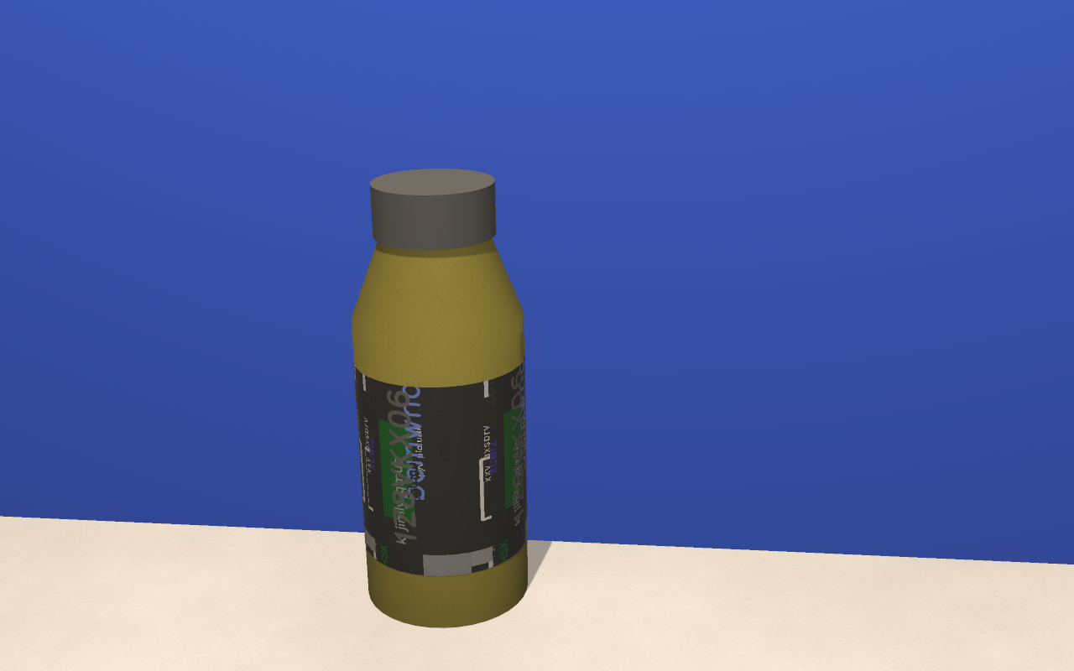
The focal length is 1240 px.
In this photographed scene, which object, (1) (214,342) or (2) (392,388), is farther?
(1) (214,342)

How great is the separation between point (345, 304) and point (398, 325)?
0.336m

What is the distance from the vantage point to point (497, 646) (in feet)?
1.005

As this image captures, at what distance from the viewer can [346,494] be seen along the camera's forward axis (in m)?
0.656

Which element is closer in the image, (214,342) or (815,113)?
(815,113)

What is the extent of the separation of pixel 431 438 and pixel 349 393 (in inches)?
13.65

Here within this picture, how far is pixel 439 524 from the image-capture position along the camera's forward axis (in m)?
0.304

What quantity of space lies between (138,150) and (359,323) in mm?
353

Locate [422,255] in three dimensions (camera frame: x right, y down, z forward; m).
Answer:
(-0.027, -0.019, 0.290)

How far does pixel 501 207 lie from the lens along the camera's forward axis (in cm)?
59.4

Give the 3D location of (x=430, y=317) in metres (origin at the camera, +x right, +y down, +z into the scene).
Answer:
(-0.025, -0.004, 0.289)

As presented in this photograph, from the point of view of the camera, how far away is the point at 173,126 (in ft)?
1.966

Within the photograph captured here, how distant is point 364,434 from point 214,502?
38.7cm

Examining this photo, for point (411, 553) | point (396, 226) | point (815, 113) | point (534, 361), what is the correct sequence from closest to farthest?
point (396, 226), point (411, 553), point (815, 113), point (534, 361)

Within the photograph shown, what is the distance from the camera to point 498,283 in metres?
0.298

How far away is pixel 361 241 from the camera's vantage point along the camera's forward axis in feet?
1.995

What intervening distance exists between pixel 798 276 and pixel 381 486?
0.332 meters

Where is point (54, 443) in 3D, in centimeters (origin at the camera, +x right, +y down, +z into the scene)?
(-25.9, 5.8, 66.5)

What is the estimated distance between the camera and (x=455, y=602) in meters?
0.312

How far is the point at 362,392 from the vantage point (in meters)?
0.303

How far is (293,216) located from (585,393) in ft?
0.553

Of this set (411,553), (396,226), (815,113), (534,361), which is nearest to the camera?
(396,226)

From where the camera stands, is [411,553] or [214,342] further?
[214,342]
